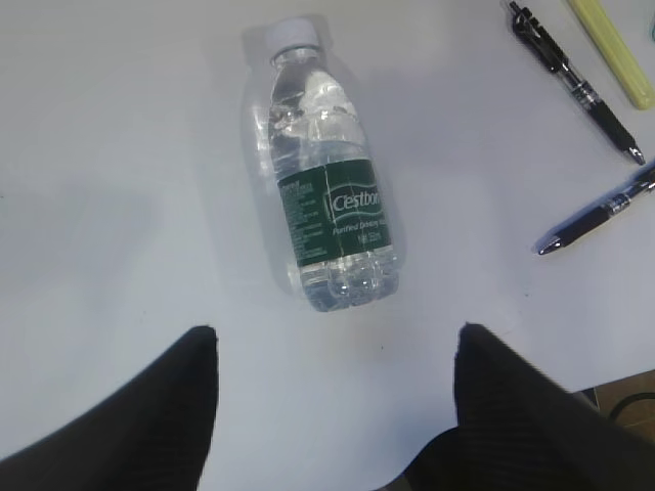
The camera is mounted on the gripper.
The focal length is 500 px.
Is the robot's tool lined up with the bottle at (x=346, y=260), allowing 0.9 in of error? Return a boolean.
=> false
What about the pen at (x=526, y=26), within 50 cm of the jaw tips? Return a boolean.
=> true
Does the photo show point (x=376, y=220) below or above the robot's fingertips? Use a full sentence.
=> Point (x=376, y=220) appears above the robot's fingertips in the photo.
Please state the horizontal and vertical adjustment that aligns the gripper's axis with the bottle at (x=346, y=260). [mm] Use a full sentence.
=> To center the bottle at (x=346, y=260) on the tool axis, the gripper moves 7 mm to the right and 45 mm down.
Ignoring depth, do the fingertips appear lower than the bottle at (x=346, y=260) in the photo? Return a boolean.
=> True.
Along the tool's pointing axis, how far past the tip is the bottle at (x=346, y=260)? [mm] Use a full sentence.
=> Depth-wise, along the approach, the bottle at (x=346, y=260) lies in front of the fingers by 156 mm.
